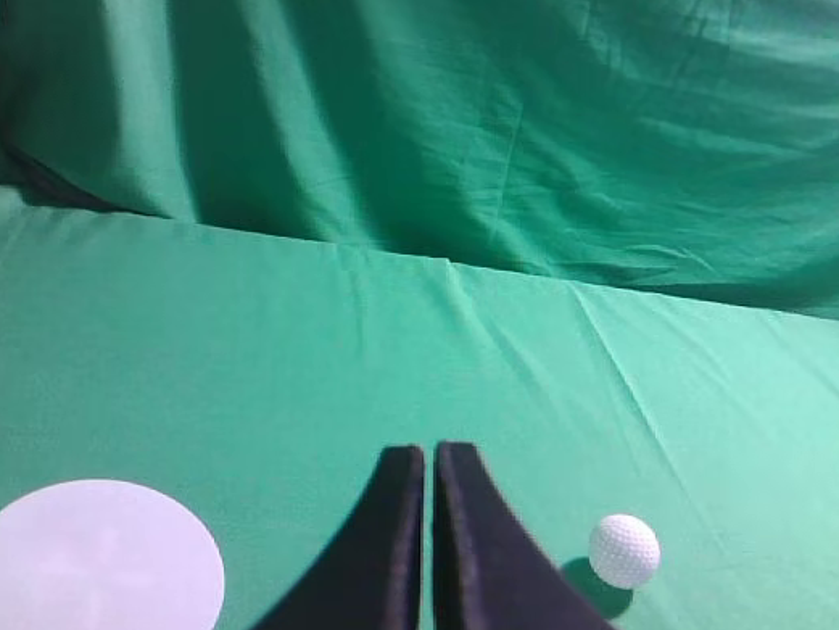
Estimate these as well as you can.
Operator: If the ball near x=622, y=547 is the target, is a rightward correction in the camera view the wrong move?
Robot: no
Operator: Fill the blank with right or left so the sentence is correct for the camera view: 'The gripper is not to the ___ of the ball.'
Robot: right
